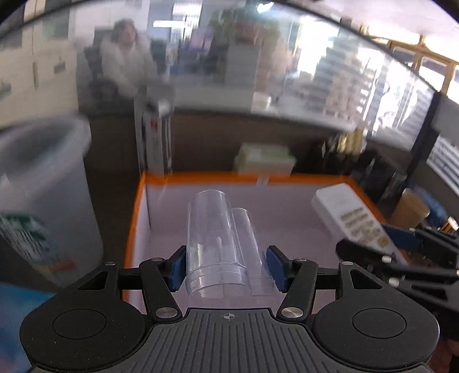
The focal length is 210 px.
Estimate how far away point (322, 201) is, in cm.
17.0
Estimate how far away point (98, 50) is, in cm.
23.6
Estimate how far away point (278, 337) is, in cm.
4.9
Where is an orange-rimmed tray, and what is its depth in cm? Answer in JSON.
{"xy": [134, 229], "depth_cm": 17.8}
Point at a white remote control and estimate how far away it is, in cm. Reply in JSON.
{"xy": [352, 218], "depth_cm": 15.7}
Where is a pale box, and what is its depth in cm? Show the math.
Pixel: (264, 160)
Edge pixels: (234, 158), (296, 162)
Size in the image = sqrt((296 - 234)^2 + (162 - 158)^2) = 62 px
Actual size ≈ 11.3 cm
Depth = focal length * actual size / size in the image = 210 * 11.3 / 62 = 38.3 cm
